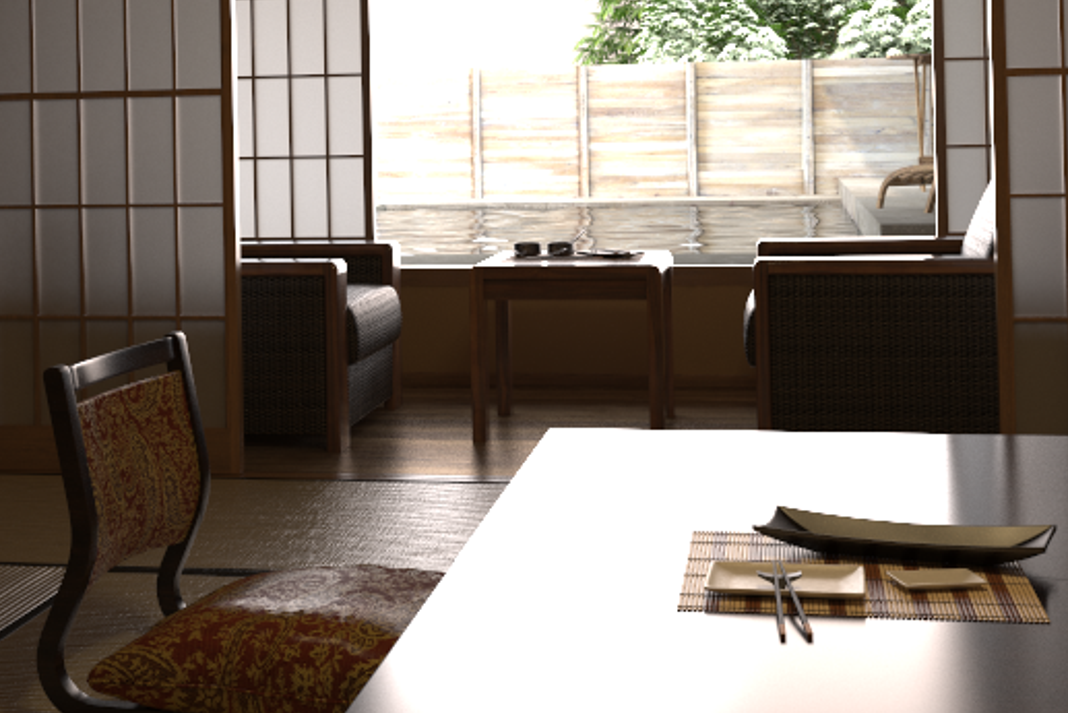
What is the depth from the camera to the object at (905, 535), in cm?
228.0
